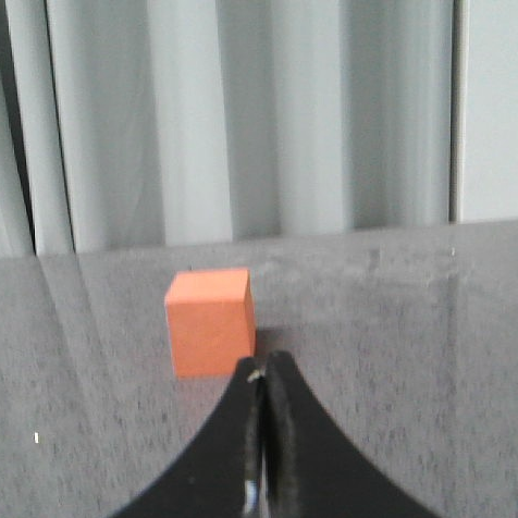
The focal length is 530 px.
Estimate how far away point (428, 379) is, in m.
0.374
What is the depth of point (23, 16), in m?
0.663
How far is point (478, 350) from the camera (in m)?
0.406
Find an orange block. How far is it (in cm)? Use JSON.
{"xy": [208, 304], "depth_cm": 38.8}
